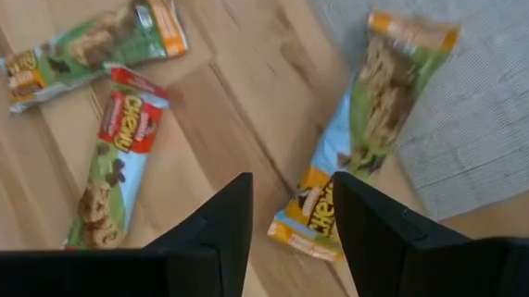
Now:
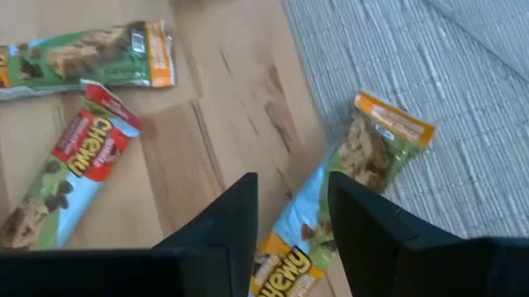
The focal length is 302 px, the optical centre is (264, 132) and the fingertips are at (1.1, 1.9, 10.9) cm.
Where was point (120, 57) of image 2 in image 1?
[132, 35]
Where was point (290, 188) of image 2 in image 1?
[319, 124]
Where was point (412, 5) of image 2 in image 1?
out of view
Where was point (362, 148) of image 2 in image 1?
[384, 67]
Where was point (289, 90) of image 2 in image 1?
[300, 26]
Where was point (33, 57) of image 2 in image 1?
[57, 54]
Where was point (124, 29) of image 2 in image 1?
[128, 6]
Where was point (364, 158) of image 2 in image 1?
[387, 77]
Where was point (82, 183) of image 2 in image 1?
[131, 157]
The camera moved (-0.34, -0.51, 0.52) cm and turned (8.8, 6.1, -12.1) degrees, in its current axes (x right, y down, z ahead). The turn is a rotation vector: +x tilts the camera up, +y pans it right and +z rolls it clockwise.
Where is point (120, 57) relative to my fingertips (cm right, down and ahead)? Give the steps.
Same point in image 1: (132, 35)
Lens distortion: small
Corrected for the turn = (132, 35) rotated by (-8.8, -6.1, 12.1) degrees = (118, 52)
Parallax in y = 52 - 57 = -5 px, too small to triangulate
Depth by eye ≈ 16.9 cm
Right of the camera = (x - centre x) × depth / focal length = (120 - 264) × 16.9 / 302 = -8.1 cm
Down from the camera = (y - centre y) × depth / focal length = (57 - 132) × 16.9 / 302 = -4.2 cm
From the fingertips = (right, down, depth) - fingertips = (-8.1, -4.2, 16.9) - (1.1, 1.9, 10.9) = (-9.2, -6.1, 6.0) cm
Between the fingers? no
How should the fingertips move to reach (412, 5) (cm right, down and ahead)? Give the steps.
Same point in image 1: out of view, so can't triangulate
Depth by eye ≈ 16.5 cm
Right of the camera ≈ 8.2 cm
Down from the camera ≈ -7.1 cm
From the fingertips = (right, down, depth) - fingertips = (8.2, -7.1, 16.5) - (1.1, 1.9, 10.9) = (7.1, -9.0, 5.6) cm
Between the fingers? no
